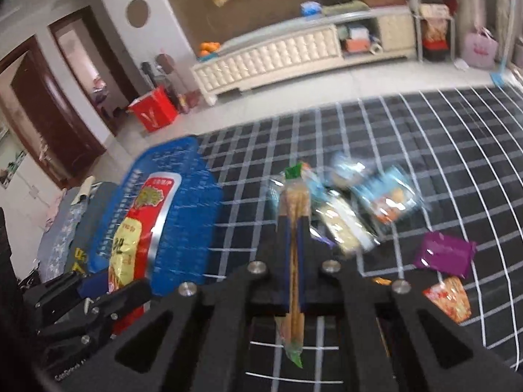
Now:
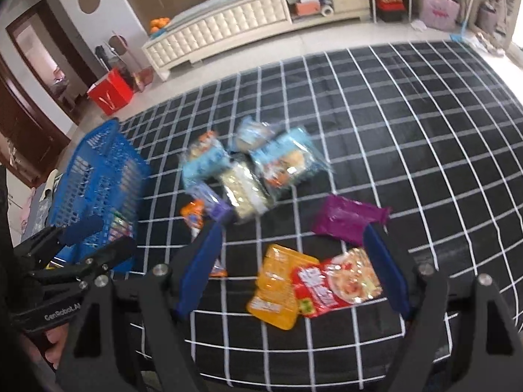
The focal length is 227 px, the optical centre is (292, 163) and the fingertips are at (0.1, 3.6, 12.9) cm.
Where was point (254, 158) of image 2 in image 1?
[359, 194]
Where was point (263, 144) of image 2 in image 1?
[364, 181]
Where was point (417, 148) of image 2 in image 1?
[491, 188]
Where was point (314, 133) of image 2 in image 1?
[405, 173]
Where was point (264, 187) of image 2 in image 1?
[369, 223]
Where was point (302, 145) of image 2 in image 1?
[405, 184]
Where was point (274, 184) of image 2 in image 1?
[383, 221]
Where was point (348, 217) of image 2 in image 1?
[444, 251]
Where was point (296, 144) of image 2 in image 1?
[399, 183]
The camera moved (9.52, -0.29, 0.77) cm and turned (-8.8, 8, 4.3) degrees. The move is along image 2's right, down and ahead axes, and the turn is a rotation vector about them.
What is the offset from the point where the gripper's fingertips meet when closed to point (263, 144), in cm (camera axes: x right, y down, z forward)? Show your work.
Match in image 1: (364, 181)
Lens distortion: small
Without the rotation = (364, 181) rotated by (8.8, -8, -4.3) degrees = (330, 142)
Disparity in x = 330 − 263 = 67 px
Pixels from centre = 330 − 292 = 38 px
Depth = (focal length × move right − pixels from centre × move ahead) ÷ disparity = (227 × 9.52 − 38 × 0.77) ÷ 67 = (2161.04 − 29.26) ÷ 67 = 2131.78 ÷ 67 = 31.8 cm
Right of the camera ≈ -4.0 cm
Down from the camera ≈ -2.8 cm
From the fingertips = (right, down, depth) − fingertips = (-4.0, -2.8, 31.8) − (0.1, 3.6, 12.9) = (-4.1, -6.4, 18.9) cm
Between the fingers? no
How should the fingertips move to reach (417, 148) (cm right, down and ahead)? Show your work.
Match in image 1: (491, 188)
Lens distortion: too large to triangulate
Depth ≈ 27.2 cm
Right of the camera ≈ 16.8 cm
Down from the camera ≈ -2.1 cm
From the fingertips = (right, down, depth) − fingertips = (16.8, -2.1, 27.2) − (0.1, 3.6, 12.9) = (16.7, -5.7, 14.3) cm
Between the fingers? no
